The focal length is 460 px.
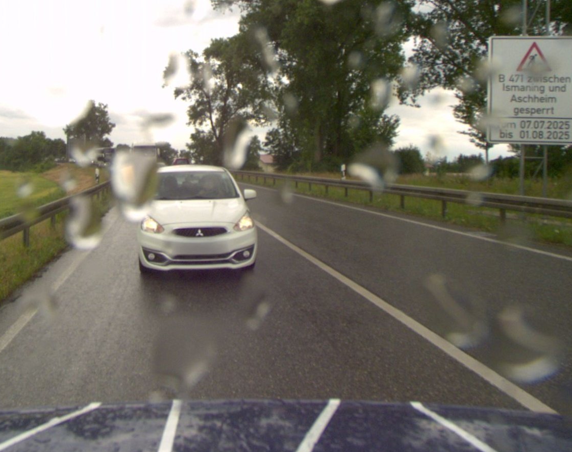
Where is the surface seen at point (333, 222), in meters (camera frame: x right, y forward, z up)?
(1.06, 12.65, 0.14)

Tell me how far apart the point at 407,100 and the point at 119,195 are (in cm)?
3576

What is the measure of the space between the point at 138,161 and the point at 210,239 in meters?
40.1

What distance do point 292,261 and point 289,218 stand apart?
18.4ft

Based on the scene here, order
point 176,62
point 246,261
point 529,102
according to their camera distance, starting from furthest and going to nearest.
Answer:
point 176,62 → point 529,102 → point 246,261

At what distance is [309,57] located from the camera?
136ft

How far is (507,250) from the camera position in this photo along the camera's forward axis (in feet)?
29.9

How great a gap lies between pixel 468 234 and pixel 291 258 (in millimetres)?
4526

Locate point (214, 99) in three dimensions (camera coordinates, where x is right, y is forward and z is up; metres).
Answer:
(-11.88, 72.96, 20.42)

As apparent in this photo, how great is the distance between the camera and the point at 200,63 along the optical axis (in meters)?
70.4

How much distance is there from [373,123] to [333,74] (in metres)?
16.0

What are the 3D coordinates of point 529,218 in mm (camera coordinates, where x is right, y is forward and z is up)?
(4374, 10129, 229)

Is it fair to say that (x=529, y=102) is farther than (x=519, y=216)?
Yes

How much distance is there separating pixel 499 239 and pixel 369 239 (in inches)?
93.9

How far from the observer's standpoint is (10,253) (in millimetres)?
7523

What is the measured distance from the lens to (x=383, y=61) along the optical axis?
55555 millimetres

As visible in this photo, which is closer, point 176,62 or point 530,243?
point 530,243

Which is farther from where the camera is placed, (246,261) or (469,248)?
(469,248)

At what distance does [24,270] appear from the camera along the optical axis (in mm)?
6432

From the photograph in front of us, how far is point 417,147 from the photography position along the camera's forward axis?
68101mm

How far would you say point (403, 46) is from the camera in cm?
6397

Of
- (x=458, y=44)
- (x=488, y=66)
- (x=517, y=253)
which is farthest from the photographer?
(x=458, y=44)

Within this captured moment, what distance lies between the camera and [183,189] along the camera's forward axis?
351 inches
